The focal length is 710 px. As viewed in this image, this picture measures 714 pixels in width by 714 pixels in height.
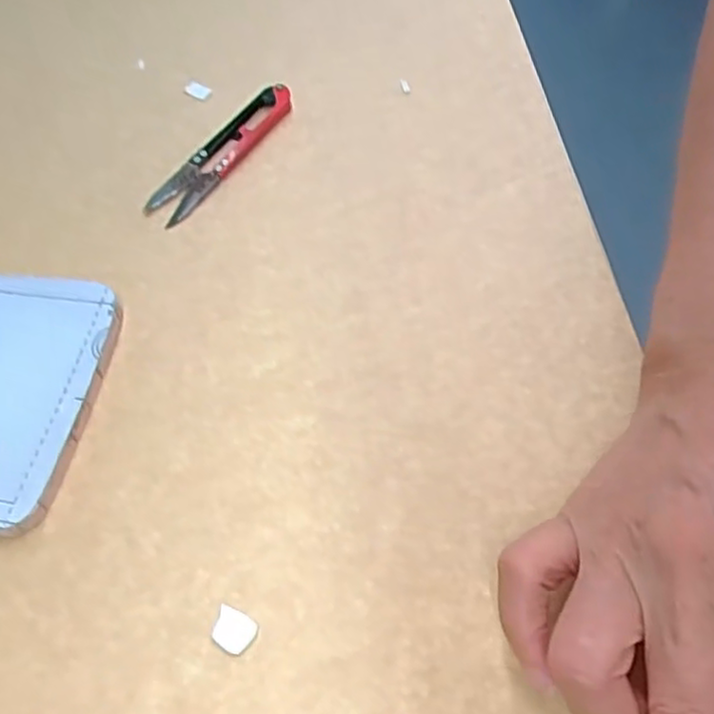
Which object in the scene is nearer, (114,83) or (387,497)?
(387,497)

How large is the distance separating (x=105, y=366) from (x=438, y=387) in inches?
5.64

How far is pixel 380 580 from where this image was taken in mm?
256

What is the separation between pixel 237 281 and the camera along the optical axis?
1.081 feet

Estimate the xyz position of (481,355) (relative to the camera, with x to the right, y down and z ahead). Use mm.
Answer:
(53, -1, 301)

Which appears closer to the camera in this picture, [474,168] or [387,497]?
[387,497]

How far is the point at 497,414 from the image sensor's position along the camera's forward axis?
28.6cm

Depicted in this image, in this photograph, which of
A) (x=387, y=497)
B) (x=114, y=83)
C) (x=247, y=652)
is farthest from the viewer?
(x=114, y=83)

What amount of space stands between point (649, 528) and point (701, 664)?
37mm

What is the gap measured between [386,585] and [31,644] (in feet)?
0.419

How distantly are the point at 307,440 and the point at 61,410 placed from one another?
0.102m

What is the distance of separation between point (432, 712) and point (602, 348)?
0.515 ft

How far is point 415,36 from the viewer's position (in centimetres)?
40.9

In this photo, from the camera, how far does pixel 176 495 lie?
10.90 inches

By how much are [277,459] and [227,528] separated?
0.033 metres

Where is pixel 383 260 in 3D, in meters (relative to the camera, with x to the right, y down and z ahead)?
(0.012, -0.045, 0.330)

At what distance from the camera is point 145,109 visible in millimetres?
394

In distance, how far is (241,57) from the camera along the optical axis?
0.420 meters

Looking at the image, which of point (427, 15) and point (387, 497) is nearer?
point (387, 497)

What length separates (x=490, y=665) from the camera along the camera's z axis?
237mm

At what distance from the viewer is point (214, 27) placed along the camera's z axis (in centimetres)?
43.6

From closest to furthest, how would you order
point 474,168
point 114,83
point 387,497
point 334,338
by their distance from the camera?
1. point 387,497
2. point 334,338
3. point 474,168
4. point 114,83

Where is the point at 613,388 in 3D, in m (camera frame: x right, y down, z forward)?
(0.104, 0.013, 0.286)
